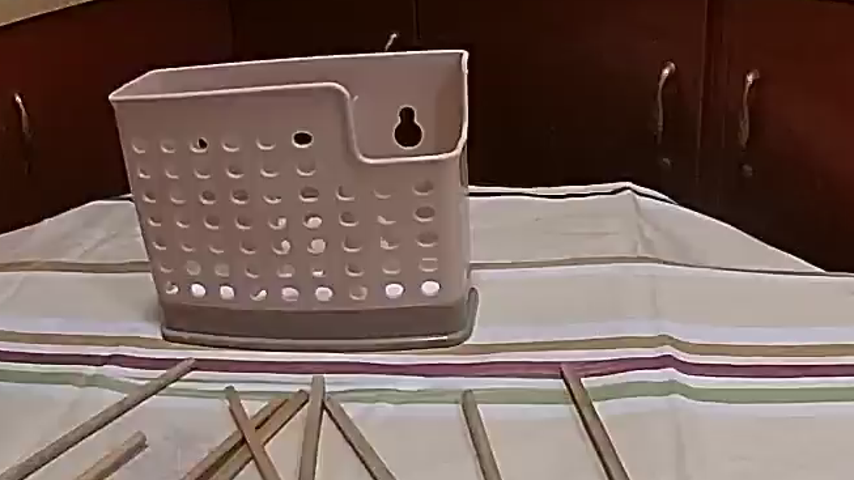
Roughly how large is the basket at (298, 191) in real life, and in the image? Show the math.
Real size: about 15.8 cm
Edges: (287, 59), (300, 347)
Size in pixels = sqrt((300 - 287)^2 + (347 - 59)^2) = 288 px
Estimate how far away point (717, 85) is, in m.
0.717
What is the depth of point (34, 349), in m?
0.419
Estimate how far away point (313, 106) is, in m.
0.360
